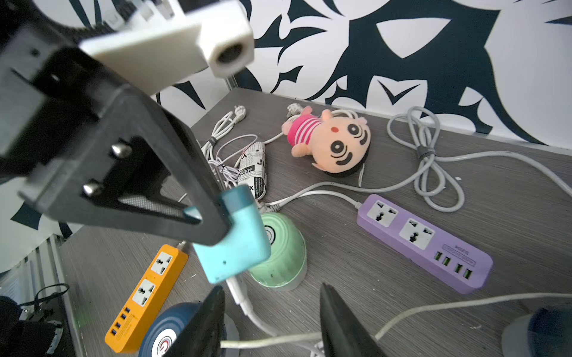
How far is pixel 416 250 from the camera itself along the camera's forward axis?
10.68 inches

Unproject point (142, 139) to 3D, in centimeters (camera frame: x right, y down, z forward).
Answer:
(-6.2, -1.7, 9.3)

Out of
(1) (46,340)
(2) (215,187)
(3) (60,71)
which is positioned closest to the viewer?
(3) (60,71)

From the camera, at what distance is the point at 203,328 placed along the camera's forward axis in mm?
73

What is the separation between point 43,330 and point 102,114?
20.40 inches

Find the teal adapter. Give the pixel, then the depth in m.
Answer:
[235,247], 0.113 m

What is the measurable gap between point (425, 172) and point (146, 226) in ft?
1.370

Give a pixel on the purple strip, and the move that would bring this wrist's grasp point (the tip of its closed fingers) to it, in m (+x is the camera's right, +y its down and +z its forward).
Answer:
(448,247), offset (0.227, 0.032, 0.167)

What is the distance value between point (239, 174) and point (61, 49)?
0.383 m

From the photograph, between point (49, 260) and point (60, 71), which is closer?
point (60, 71)

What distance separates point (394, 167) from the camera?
0.389 metres

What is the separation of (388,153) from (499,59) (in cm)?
20.5

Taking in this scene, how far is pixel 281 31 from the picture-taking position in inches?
20.63

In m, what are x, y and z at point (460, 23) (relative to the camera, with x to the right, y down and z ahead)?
(0.300, -0.237, 0.324)

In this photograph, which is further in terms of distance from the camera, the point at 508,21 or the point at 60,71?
the point at 508,21

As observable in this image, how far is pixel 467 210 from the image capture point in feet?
1.012

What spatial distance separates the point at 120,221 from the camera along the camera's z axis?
96 mm

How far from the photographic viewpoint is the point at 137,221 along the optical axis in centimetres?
9.9

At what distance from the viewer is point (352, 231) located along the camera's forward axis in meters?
0.342
